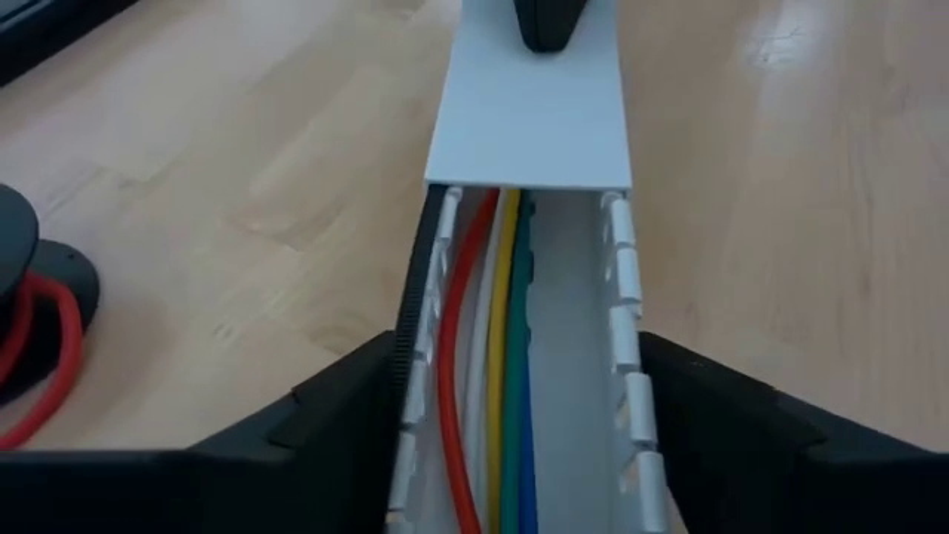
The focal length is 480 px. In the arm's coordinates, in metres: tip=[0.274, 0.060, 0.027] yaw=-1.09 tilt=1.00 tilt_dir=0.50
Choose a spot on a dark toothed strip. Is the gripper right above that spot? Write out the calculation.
Dark toothed strip: pixel (420, 297)
Spot straight below the gripper: (519, 385)
Gap right in the image ≈ -0.021 m
Gap up in the image ≈ 0.004 m
Image right, in the arm's axes = (cos(yaw), sin(yaw)) = (cos(-1.09), sin(-1.09)) = (0.462, -0.887)
Image up, in the arm's axes = (-sin(yaw), cos(yaw)) = (0.887, 0.462)
Move = gap right × image right + gap up × image up = -0.021 × (0.462, -0.887) + 0.004 × (0.887, 0.462) = (-0.006, 0.020) m
New position = tip + move = (0.274, 0.060) + (-0.006, 0.020) = (0.268, 0.080) m
Distance to move = √((-0.006)² + 0.020²) = 0.021 m
Lined up (within 0.02 m)? 0.021 ≥ 0.02, so no
